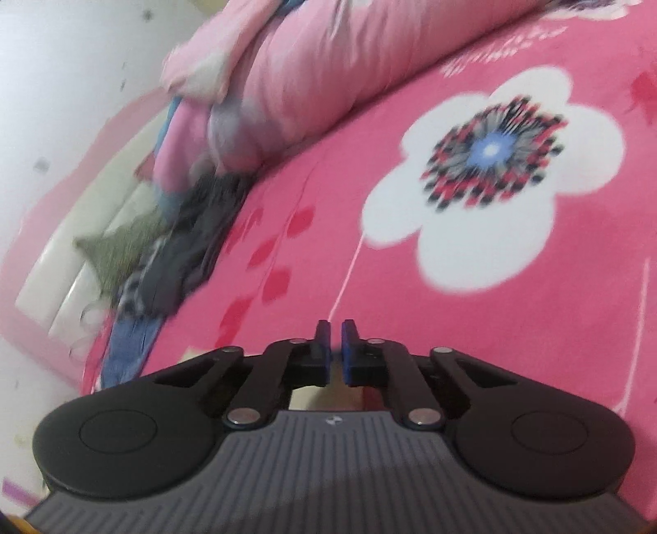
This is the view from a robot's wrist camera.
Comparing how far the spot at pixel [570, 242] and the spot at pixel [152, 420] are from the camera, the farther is the spot at pixel [570, 242].
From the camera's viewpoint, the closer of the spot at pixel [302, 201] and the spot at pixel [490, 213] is the spot at pixel [490, 213].
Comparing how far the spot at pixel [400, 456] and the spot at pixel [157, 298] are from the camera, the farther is the spot at pixel [157, 298].
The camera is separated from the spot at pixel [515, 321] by 0.137 m.
